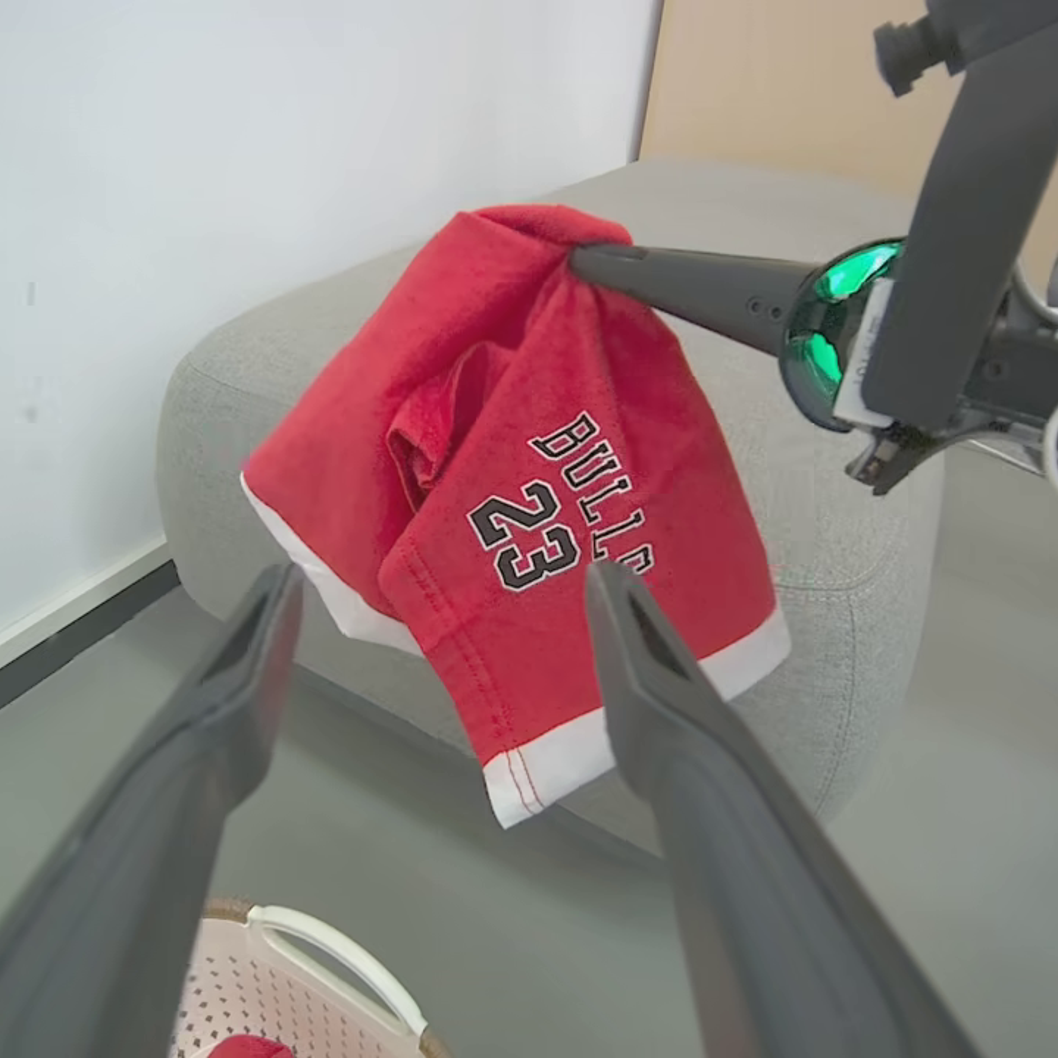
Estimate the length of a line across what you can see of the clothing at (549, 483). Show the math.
True size ≈ 16.2 cm
Endpoints: (331, 612), (702, 394)
Size in the image = √((702 - 331)² + (612 - 394)²) = 430 px
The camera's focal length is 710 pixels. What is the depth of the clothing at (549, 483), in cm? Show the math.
Depth = focal length · true size / size in the image = 710 · 16.2 / 430 = 26.7 cm
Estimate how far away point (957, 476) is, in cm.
103.9
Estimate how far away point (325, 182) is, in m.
0.758
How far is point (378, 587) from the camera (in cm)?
27.1
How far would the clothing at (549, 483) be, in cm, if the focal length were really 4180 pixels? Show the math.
Depth = focal length · true size / size in the image = 4180 · 16.2 / 430 = 157.5 cm
